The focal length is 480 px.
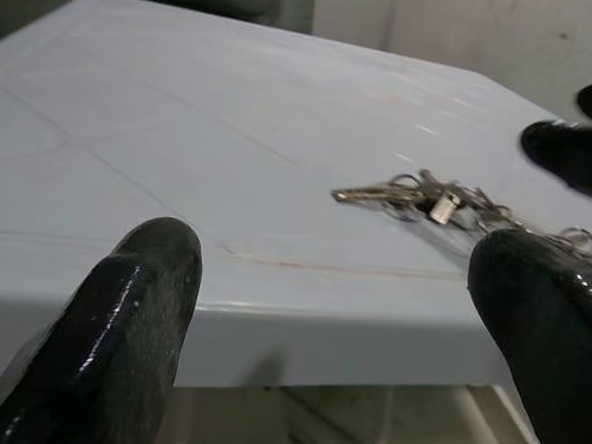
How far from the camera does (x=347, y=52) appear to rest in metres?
0.80

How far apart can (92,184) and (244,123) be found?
0.527 ft

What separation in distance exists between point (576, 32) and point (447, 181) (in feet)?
2.89

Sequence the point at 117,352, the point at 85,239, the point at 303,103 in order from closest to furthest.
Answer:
the point at 117,352
the point at 85,239
the point at 303,103

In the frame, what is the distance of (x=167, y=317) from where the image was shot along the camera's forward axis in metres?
0.08

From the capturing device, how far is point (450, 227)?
30.1 centimetres

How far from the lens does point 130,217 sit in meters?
0.23

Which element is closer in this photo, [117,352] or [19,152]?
[117,352]

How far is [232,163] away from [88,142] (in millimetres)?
87

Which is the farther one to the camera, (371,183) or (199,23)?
(199,23)

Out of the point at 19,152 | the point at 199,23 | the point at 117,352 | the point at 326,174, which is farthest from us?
the point at 199,23

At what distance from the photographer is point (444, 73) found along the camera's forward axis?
32.88 inches

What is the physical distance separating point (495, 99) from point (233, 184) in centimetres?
61.0

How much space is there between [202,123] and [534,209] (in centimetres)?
25.9

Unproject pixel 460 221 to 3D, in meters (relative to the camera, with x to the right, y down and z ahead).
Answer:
(0.107, 0.000, 0.312)

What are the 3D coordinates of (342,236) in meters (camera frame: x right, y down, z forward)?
(0.025, 0.008, 0.262)

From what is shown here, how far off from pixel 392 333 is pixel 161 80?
32.2 centimetres

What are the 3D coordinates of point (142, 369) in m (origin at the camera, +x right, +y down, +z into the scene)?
(-0.022, 0.022, 0.072)

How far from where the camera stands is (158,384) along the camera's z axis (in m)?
0.08

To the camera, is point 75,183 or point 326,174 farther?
point 326,174

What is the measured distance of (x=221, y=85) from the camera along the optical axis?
46.6 cm

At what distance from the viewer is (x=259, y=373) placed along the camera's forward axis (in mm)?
212

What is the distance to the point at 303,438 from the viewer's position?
98.1 centimetres
